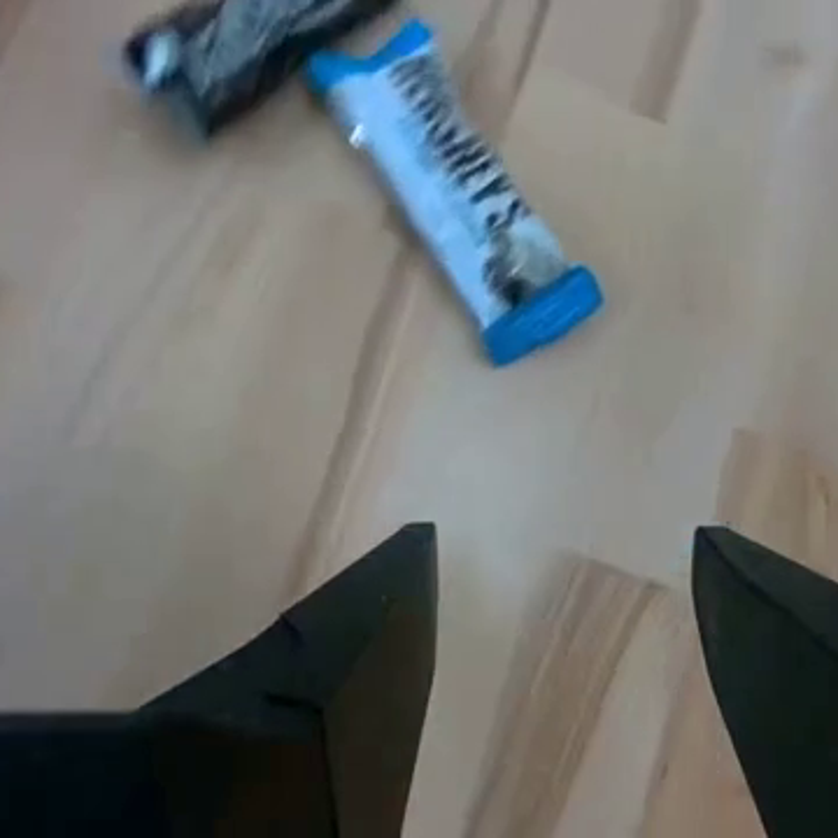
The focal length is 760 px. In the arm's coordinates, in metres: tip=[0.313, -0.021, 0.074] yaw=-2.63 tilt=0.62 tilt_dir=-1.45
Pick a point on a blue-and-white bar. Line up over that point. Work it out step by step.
Blue-and-white bar: at (455, 215)
Spot straight below the gripper: (459, 573)
Offset right in the picture ≈ -0.005 m
Offset up in the picture ≈ 0.085 m
Picture right, in the arm's axes = (cos(yaw), sin(yaw)) = (cos(-2.63), sin(-2.63)) = (-0.872, -0.490)
Picture up, in the arm's axes = (-sin(yaw), cos(yaw)) = (0.490, -0.872)
Move = offset right × picture right + offset up × picture up = -0.005 × (-0.872, -0.490) + 0.085 × (0.490, -0.872) = (0.046, -0.072) m
New position = tip + move = (0.313, -0.021) + (0.046, -0.072) = (0.359, -0.093) m
Length of the move = √(0.046² + (-0.072)²) = 0.085 m
Lined up to begin with (within 0.02 m)? 0.085 ≥ 0.02, so no
